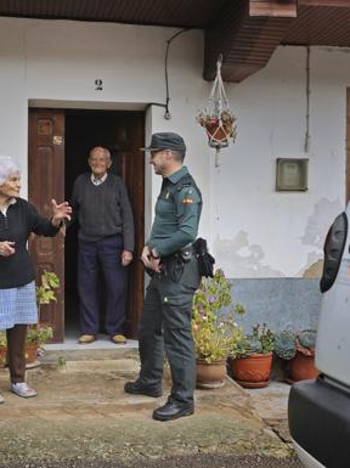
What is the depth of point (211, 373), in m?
4.801
